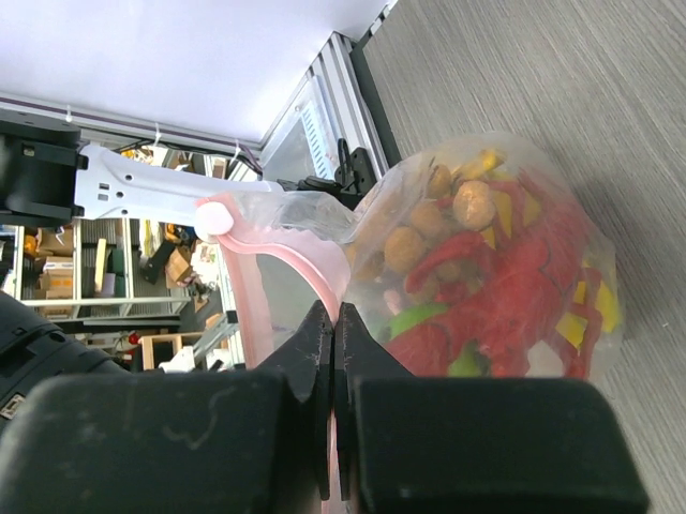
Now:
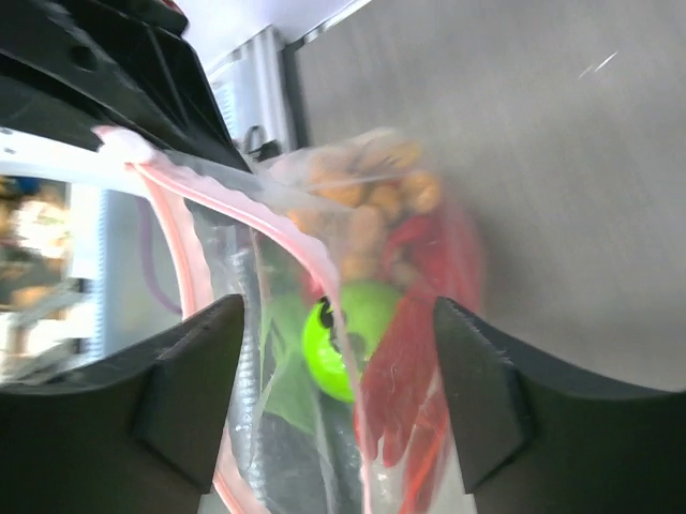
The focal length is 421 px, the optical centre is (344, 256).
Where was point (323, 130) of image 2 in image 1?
[402, 122]
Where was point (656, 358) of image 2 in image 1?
out of view
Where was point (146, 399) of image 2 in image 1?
on the gripper
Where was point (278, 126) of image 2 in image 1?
[361, 132]
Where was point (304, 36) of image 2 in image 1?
[370, 29]
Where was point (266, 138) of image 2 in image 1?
[350, 149]
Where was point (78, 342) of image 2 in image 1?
[240, 367]
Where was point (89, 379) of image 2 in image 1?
on the gripper
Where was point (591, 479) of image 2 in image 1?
on the gripper
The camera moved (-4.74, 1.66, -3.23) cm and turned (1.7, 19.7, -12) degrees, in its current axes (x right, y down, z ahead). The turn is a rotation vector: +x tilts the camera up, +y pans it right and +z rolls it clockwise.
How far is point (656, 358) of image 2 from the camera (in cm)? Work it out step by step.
Same point in image 1: out of view, so can't triangulate
Depth by eye ≈ 32.7 cm
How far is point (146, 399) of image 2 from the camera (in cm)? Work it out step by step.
Same point in image 1: it moves with the camera, so can't triangulate
Depth by eye ≈ 7.8 cm
